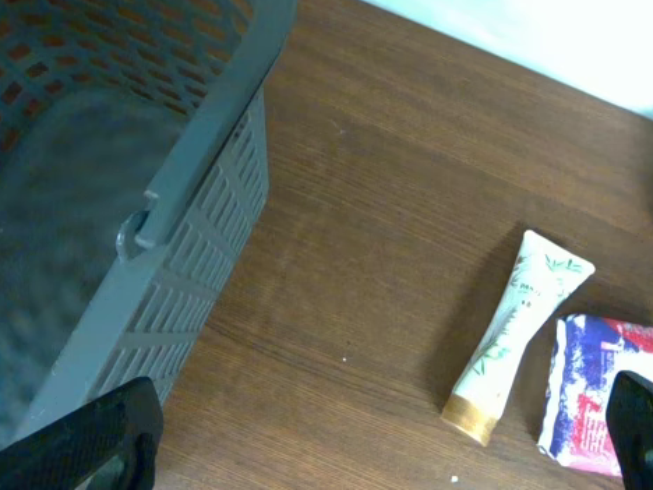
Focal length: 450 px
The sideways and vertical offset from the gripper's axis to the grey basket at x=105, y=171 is 11 inches to the left and 2 inches down.
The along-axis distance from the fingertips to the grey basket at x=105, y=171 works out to 13 inches.
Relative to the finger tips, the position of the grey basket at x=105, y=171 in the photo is higher.
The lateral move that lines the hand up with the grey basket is 11 inches to the left.
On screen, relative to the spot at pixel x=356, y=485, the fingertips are higher.
